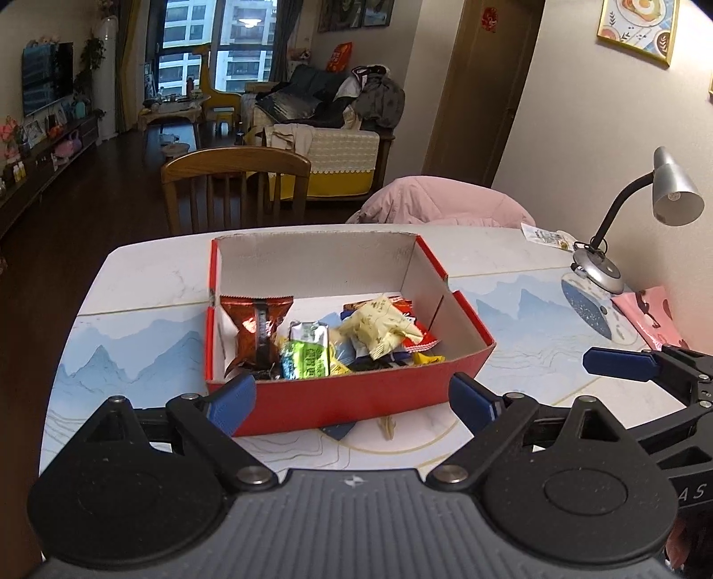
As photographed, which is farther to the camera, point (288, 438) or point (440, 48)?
point (440, 48)

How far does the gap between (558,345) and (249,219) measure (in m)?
1.985

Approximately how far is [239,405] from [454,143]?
2.573 meters

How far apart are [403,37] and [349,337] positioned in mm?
2211

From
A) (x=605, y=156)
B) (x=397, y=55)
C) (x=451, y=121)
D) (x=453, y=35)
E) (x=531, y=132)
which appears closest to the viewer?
(x=605, y=156)

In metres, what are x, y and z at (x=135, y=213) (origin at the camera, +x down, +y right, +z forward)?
(-0.586, -1.527, 1.934)

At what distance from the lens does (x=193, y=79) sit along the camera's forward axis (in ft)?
10.322

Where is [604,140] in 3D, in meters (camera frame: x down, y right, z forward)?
(-0.507, 0.815, 0.755)

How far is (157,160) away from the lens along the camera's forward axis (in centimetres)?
267.5

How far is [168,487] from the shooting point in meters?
0.049

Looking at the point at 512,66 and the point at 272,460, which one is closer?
the point at 272,460

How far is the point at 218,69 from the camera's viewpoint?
3.590 m

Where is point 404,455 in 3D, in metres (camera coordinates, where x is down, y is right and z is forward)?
(0.169, 0.055, 0.325)

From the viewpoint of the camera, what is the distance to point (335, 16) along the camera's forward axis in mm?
2633

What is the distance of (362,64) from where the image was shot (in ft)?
7.533

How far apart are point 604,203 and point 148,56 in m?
5.150

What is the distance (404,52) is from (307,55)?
2716 mm

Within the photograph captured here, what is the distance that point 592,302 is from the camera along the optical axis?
62.2 centimetres

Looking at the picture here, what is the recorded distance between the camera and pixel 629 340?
1.772 feet

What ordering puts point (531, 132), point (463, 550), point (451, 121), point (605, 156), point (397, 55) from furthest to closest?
1. point (451, 121)
2. point (397, 55)
3. point (531, 132)
4. point (605, 156)
5. point (463, 550)

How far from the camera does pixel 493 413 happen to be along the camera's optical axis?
9.6 cm

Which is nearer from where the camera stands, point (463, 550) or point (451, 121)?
point (463, 550)

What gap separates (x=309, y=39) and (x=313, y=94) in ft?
7.220
